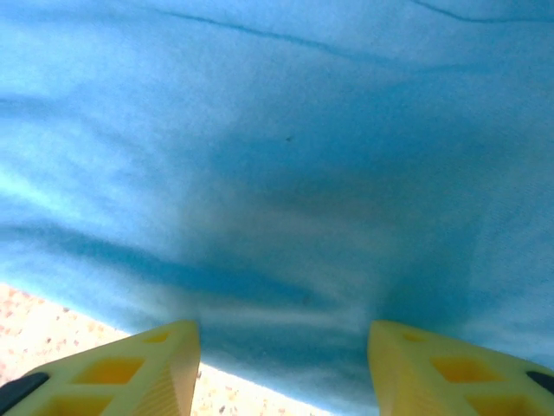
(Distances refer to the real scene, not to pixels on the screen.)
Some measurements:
d(point (164,146), point (526,369)): 10 cm
d(point (434,172), point (310,315)): 5 cm
d(point (408,285), point (228,252)): 5 cm
point (164,146) depth (from camera): 9 cm
point (434,172) distance from lens: 8 cm
